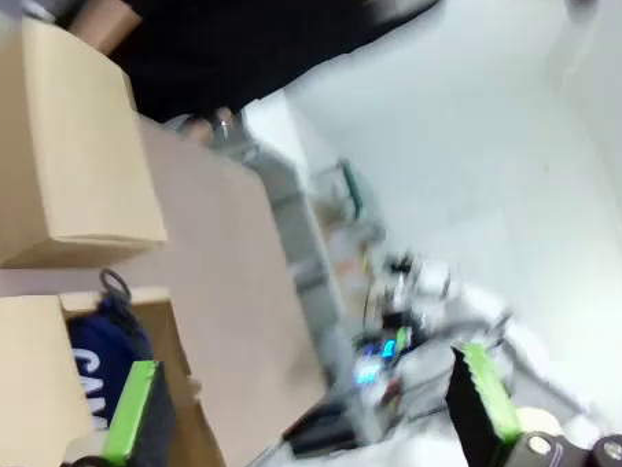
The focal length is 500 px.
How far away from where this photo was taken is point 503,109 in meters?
3.788

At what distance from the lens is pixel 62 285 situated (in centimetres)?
49.1

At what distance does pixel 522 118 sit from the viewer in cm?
371.9

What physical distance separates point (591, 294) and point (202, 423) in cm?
360.5

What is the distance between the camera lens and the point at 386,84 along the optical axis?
3.755 m

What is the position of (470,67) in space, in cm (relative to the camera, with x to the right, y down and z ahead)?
(127.0, -130.5, 366.7)

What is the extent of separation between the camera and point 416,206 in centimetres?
398.5

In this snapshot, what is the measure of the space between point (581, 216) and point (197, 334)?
355.3 cm

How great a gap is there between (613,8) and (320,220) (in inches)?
83.73

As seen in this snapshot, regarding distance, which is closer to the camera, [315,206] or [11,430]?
[11,430]

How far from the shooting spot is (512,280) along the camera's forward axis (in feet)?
11.864

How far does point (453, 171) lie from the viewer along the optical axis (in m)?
3.894

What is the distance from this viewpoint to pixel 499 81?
3825mm

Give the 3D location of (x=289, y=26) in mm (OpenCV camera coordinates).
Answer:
(-31, -316, 718)

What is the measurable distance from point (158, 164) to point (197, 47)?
0.652ft

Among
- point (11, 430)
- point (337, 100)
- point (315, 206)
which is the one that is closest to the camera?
point (11, 430)

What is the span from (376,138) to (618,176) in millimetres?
2015

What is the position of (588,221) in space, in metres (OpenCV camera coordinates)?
(2.133, -0.092, 3.424)

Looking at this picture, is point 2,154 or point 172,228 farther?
point 172,228

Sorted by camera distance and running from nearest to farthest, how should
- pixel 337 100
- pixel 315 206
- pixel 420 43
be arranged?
pixel 315 206 → pixel 420 43 → pixel 337 100

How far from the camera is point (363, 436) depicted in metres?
1.916

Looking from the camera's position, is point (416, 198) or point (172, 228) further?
point (416, 198)

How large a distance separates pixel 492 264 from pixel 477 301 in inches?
110.45
